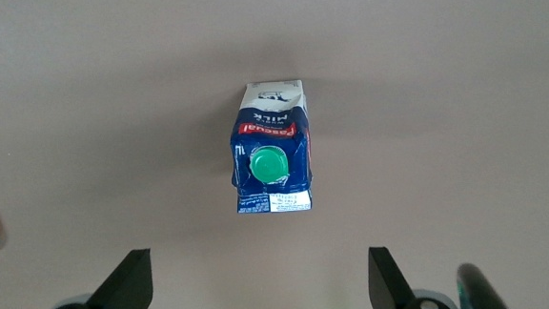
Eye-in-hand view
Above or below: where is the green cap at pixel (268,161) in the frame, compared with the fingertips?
above

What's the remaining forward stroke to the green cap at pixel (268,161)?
0.158 m

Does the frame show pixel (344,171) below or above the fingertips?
above

